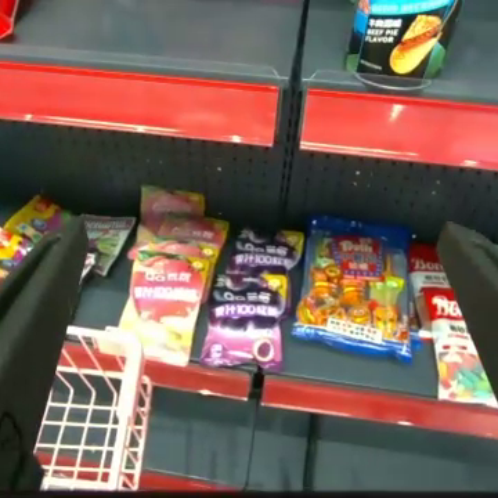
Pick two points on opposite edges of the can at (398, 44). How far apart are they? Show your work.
Actual size ≈ 5.9 cm
Edges: (350, 44), (447, 44)
Apparent size = 447 - 350 = 97 px
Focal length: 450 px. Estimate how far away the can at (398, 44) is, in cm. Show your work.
Distance from the camera = focal length * actual size / apparent size = 450 * 5.9 / 97 = 27.4 cm
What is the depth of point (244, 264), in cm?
69.8
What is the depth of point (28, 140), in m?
0.716
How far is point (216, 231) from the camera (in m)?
0.737
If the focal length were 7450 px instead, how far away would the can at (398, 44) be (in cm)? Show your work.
Distance from the camera = focal length * actual size / apparent size = 7450 * 5.9 / 97 = 453.1 cm
